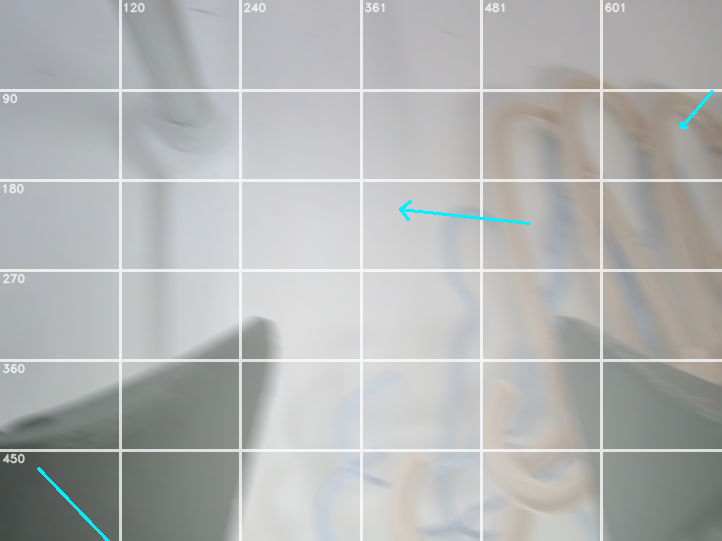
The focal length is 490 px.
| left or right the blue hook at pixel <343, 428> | left |
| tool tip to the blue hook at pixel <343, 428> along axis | 1 inch |
